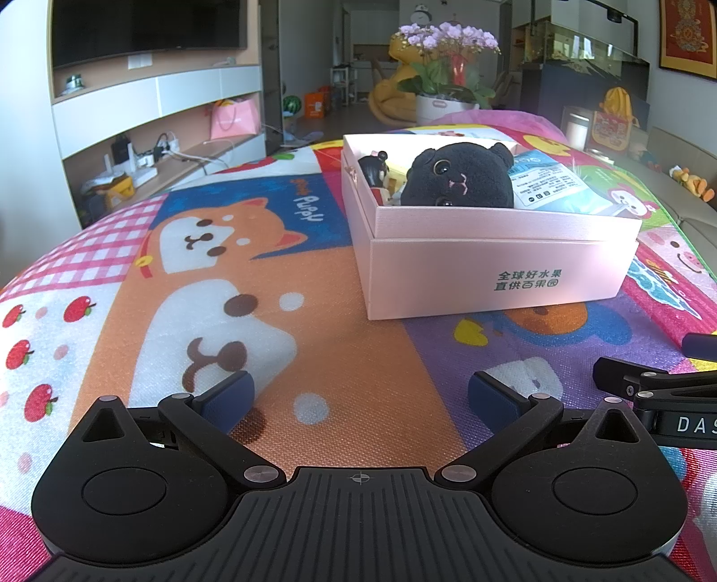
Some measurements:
If I drew a straight line from the spot at pixel (207, 116) to the spot at pixel (259, 396), how long would it be (inches)? Reply in plain English.
=> My estimate is 88.8 in.
Which of the spot at pixel (207, 116) and the spot at pixel (259, 396) is the camera farther from? Reply in plain English.
=> That would be the spot at pixel (207, 116).
The spot at pixel (139, 478) or the spot at pixel (609, 412), farther from camera? Reply in plain English.
=> The spot at pixel (609, 412).
how far apart the spot at pixel (186, 438) and the spot at pixel (445, 547)
(Unit: inches) Reply in plain English.
=> My estimate is 2.5 in.
Work out which of the spot at pixel (533, 175) and the spot at pixel (445, 547) is closer to the camera. Reply in plain English.
=> Pretty sure it's the spot at pixel (445, 547).
What's the distance from my viewpoint to the spot at pixel (186, 438) (inches)? Reply in plain English.
=> Somewhere near 2.7 in.
